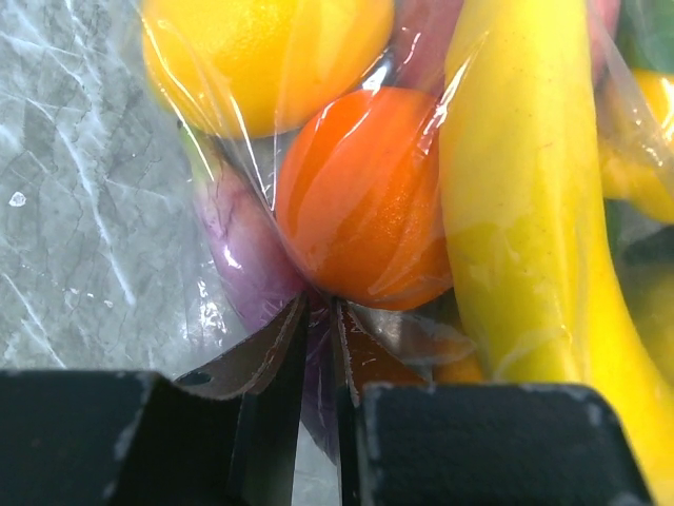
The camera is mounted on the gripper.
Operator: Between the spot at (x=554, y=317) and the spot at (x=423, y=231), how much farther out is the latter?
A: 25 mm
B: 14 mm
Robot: A
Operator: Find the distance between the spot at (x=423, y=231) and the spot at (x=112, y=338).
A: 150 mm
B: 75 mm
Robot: A
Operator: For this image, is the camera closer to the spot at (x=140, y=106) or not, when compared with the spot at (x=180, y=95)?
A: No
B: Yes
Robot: A
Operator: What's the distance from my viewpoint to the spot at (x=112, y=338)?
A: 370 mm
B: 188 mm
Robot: B
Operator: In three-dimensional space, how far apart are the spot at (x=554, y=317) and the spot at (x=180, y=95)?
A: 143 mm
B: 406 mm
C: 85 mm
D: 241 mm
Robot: A
